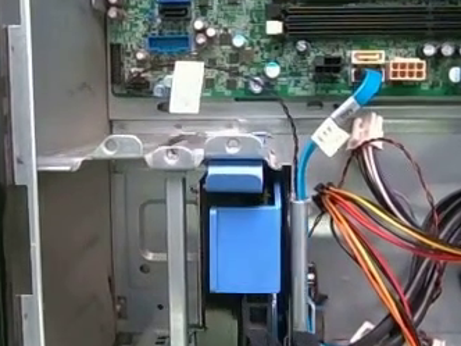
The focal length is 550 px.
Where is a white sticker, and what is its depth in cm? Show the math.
Location: (188, 78)
Edges: (186, 61), (186, 113)
Span in the image = 113 − 61 = 52 px
Real span ≈ 2.4 cm
Distance from the camera = focal length × real span / span in the image = 550 × 2.4 / 52 = 25.4 cm
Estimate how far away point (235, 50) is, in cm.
29.7
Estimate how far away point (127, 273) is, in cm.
32.4
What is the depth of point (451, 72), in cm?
28.7
